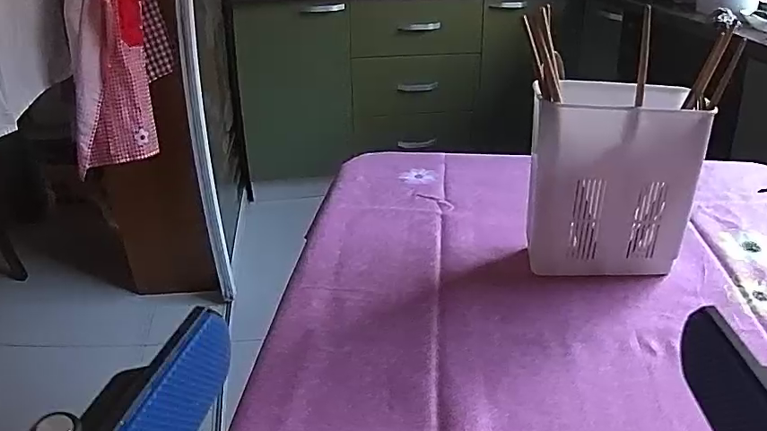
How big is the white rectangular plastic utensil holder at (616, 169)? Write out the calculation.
True size ~ 16.5 cm
Edge pixels: (615, 275), (625, 84)
Size in the image = sqrt((625 - 615)**2 + (275 - 84)**2) = 191 px
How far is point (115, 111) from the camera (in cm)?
109.1
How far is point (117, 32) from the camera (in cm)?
104.5
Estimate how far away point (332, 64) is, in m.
1.866
